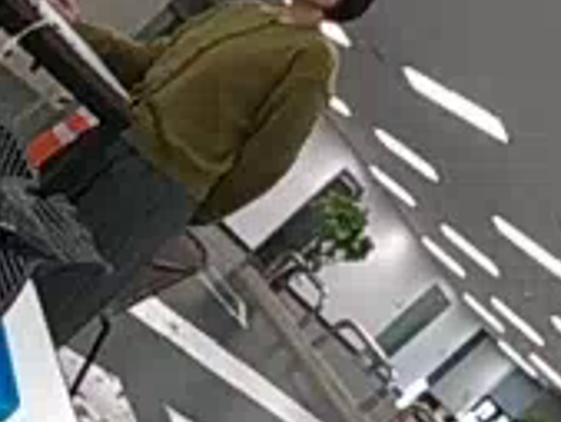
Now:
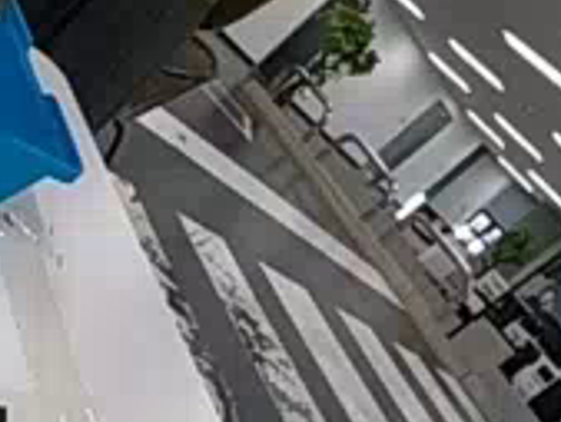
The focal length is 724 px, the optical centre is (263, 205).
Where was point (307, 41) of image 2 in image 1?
[301, 228]
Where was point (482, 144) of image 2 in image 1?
[481, 328]
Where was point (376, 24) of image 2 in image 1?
[370, 212]
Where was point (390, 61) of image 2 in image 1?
[384, 247]
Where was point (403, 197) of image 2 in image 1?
[403, 384]
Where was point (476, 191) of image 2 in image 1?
[478, 377]
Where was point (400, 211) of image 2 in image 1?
[400, 399]
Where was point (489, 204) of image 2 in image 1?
[493, 390]
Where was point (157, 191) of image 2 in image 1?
[145, 384]
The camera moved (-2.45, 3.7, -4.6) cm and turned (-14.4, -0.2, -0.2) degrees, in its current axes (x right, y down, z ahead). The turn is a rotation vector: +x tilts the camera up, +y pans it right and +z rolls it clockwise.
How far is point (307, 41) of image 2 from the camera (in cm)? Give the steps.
Same point in image 1: (301, 228)
Lens distortion: small
Without the rotation = (301, 228) rotated by (14.4, 0.2, 0.2) degrees = (305, 44)
Parallax in y = 44 - 41 = 3 px, too small to triangulate
Depth by eye ≈ 645.5 cm
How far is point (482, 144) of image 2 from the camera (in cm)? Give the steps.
Same point in image 1: (481, 328)
Lens distortion: small
Without the rotation = (481, 328) rotated by (14.4, 0.2, 0.2) degrees = (481, 146)
Parallax in y = 146 - 144 = 2 px, too small to triangulate
Depth by eye ≈ 663.1 cm
